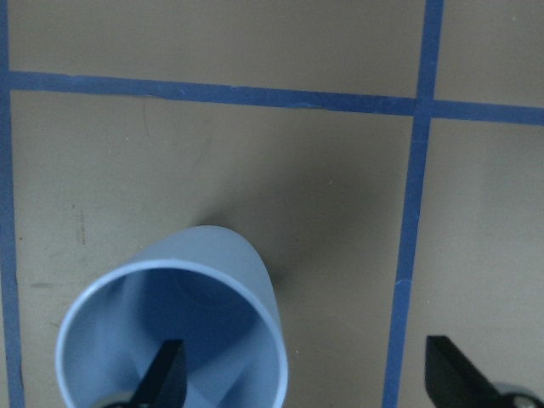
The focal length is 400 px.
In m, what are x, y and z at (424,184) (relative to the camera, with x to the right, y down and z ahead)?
(0.087, -0.011, 0.228)

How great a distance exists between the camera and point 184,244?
0.528ft

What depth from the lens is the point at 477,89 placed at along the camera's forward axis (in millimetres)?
219

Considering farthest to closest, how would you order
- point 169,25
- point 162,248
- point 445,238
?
1. point 445,238
2. point 169,25
3. point 162,248

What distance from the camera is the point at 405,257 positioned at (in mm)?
235

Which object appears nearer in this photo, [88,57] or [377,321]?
[88,57]

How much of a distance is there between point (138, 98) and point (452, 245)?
0.655 ft

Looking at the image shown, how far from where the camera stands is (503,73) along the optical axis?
217mm

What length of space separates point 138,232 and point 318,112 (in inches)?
4.90

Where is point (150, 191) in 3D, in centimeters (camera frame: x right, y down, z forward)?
(-7.1, -0.7, 22.8)

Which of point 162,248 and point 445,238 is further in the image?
point 445,238

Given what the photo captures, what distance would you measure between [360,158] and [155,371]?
0.15 meters

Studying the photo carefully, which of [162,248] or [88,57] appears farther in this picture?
[88,57]

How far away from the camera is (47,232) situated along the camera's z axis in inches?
9.12

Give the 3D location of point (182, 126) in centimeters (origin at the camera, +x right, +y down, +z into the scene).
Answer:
(-5.1, -4.4, 22.1)

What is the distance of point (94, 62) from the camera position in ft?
0.71

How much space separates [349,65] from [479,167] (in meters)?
0.09

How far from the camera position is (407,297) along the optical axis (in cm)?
23.9

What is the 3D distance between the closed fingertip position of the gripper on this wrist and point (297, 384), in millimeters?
106

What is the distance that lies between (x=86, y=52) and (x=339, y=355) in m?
0.23

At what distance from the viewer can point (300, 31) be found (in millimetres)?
213

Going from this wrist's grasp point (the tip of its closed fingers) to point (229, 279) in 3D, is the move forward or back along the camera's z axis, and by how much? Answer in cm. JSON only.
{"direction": "back", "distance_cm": 3.2}

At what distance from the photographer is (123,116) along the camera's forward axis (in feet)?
0.72

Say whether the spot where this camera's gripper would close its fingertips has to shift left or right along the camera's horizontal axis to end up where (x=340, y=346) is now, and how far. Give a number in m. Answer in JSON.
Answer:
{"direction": "right", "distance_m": 0.029}

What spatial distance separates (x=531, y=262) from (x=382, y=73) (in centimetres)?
14.4

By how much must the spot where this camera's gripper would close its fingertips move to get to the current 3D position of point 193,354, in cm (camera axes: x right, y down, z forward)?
(-5.3, 1.9, 4.1)

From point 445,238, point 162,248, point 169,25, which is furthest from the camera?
point 445,238
